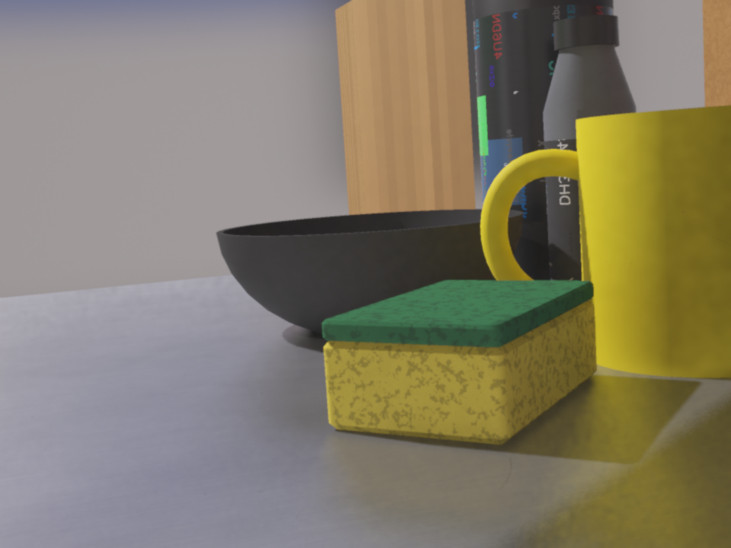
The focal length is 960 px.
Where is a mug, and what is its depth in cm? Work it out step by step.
Location: (643, 235)
Endpoints: (605, 116), (605, 366)
Apparent size = 366 - 116 = 250 px
Actual size ≈ 8.7 cm
Depth = focal length * actual size / apparent size = 960 * 8.7 / 250 = 33.4 cm
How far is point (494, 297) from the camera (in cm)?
30.0
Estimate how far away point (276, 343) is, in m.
0.425
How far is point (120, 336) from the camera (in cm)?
47.4
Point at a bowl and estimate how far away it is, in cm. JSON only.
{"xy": [355, 261], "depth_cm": 38.8}
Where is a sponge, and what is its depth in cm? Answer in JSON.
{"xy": [460, 358], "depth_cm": 25.6}
